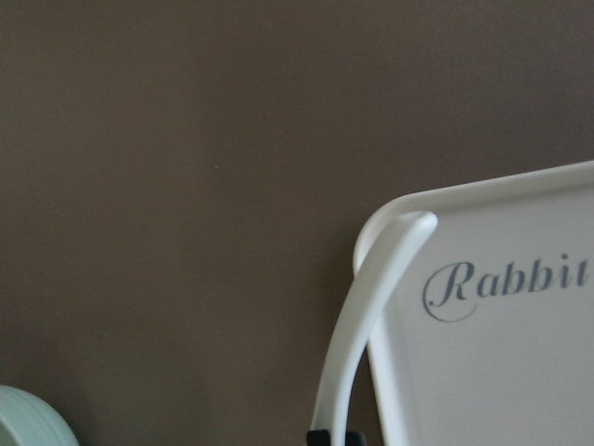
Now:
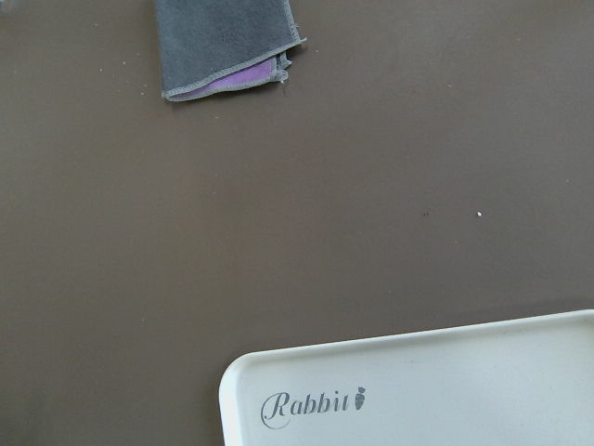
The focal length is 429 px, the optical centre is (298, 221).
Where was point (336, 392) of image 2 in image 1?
[564, 257]
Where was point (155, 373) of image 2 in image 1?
[236, 245]
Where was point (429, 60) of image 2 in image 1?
out of view
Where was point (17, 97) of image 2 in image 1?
out of view
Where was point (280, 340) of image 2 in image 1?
[454, 179]
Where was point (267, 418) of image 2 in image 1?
[435, 305]
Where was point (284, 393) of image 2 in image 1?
[464, 263]
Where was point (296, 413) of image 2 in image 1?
[488, 295]
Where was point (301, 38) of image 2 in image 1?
out of view
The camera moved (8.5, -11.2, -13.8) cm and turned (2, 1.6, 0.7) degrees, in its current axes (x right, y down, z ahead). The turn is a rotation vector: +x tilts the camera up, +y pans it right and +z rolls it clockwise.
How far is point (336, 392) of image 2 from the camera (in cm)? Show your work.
Match in image 1: (564, 257)
Lens distortion: small
Without the rotation = (564, 257) rotated by (-2, -1.6, -0.7) degrees = (549, 268)
Parallax in x = 549 − 336 = 213 px
Pixels from centre = 549 − 298 = 251 px
Depth = (focal length × move right − pixels from centre × move ahead) / parallax = (429 × 8.5 − 251 × (-13.8)) / 213 = (3646.5 − (-3463.8)) / 213 = 7110.3 / 213 = 33.4 cm
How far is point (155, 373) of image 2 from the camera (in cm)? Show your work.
Match in image 1: (236, 245)
Lens distortion: small
Without the rotation = (236, 245) rotated by (-2, -1.6, -0.7) degrees = (224, 261)
Parallax in y = 261 − 373 = -112 px
Pixels from centre = 261 − 221 = 40 px
Depth = (focal length × move down − pixels from centre × move ahead) / parallax = (429 × (-11.2) − 40 × (-13.8)) / (-112) = (-4804.8 − (-552)) / (-112) = -4252.8 / (-112) = 38.0 cm
